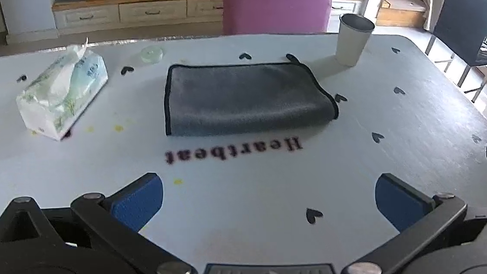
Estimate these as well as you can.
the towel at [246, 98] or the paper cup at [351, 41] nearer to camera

The closer one is the towel.

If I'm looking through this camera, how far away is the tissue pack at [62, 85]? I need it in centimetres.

Roughly 45.9 centimetres from the viewpoint.

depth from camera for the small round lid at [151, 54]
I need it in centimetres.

About 65.9 centimetres.

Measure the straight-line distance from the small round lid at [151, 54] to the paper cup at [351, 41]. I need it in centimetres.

It's about 43.7 centimetres.

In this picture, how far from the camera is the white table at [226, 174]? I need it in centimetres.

46.4 centimetres, roughly.

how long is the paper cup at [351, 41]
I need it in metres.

About 0.121 metres, I think.

